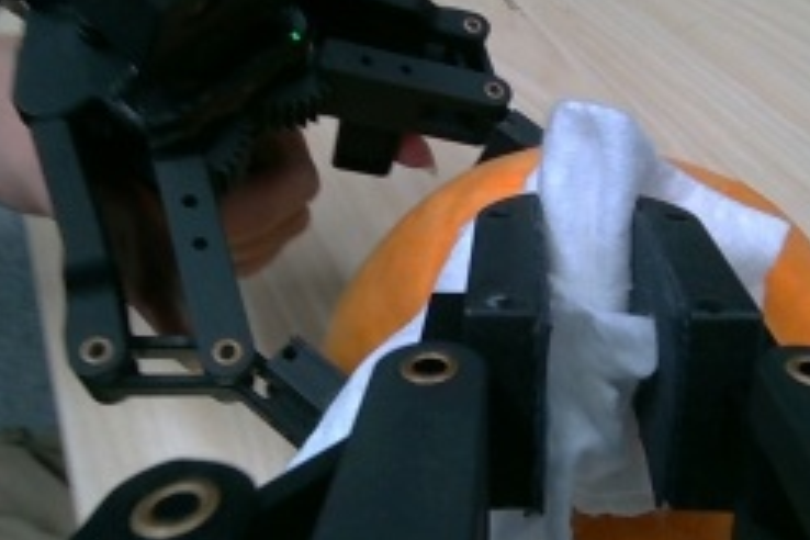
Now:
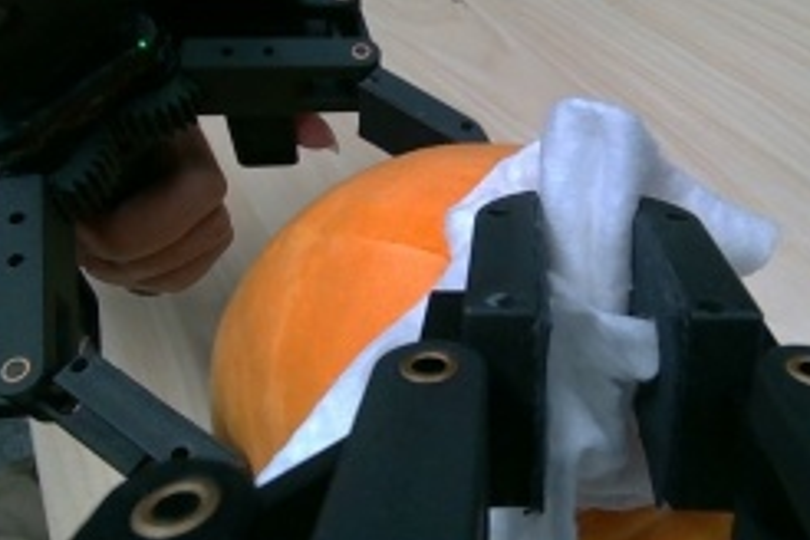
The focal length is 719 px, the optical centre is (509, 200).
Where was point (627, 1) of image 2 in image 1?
[689, 31]
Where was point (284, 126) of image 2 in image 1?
[390, 141]
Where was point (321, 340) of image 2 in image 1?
hidden
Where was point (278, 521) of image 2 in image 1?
on the gripper
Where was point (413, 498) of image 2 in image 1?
on the gripper
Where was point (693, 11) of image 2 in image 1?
[757, 50]
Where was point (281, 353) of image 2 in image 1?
hidden
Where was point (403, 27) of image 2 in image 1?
hidden
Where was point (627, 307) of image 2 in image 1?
moved
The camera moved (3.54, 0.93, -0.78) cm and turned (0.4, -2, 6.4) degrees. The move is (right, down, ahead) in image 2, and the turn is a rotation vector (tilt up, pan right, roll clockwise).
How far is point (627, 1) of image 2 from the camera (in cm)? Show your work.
In image 1: (689, 31)
Lens distortion: small
With the camera's turn undone = (689, 31) rotated by (-0.4, 2, -6.4) degrees = (696, 14)
Parallax in x = 696 − 627 = 69 px
Pixels from centre = 696 − 509 = 187 px
Depth = (focal length × move right − pixels from centre × move ahead) ÷ parallax = (719 × 3.54 − 187 × (-0.78)) ÷ 69 = (2545.26 − (-145.86)) ÷ 69 = 2691.12 ÷ 69 = 39.0 cm
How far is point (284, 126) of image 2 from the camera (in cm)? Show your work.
In image 1: (390, 141)
Lens distortion: small
With the camera's turn undone = (390, 141) rotated by (-0.4, 2, -6.4) degrees = (410, 158)
Parallax in x = 410 − 284 = 126 px
Pixels from centre = 410 − 509 = -99 px
Depth = (focal length × move right − pixels from centre × move ahead) ÷ parallax = (719 × 3.54 − (-99) × (-0.78)) ÷ 126 = (2545.26 − 77.22) ÷ 126 = 2468.04 ÷ 126 = 19.6 cm
